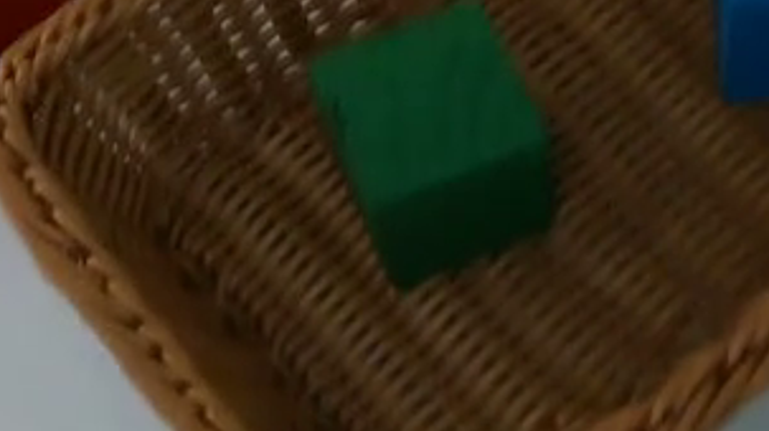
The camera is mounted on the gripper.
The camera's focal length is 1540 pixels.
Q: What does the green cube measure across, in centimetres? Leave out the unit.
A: 5.1
